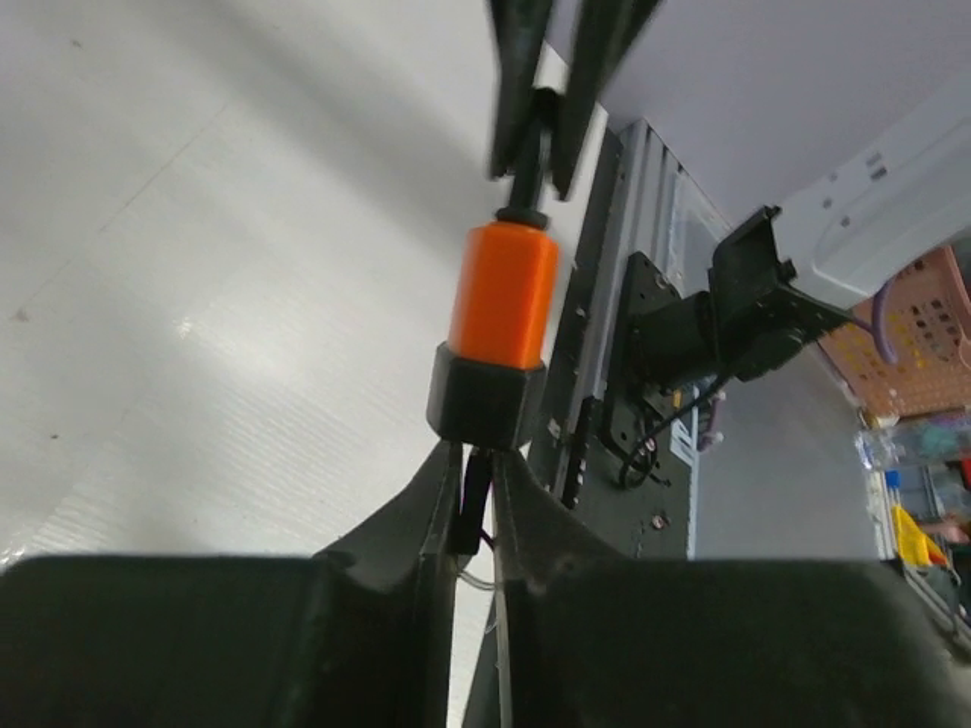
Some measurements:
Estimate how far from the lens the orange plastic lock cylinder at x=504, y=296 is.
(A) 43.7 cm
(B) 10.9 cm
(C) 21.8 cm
(B)
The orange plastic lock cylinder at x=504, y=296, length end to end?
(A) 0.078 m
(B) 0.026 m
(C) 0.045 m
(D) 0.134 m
(B)
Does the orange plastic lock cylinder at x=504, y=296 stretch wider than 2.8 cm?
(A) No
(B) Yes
(A)
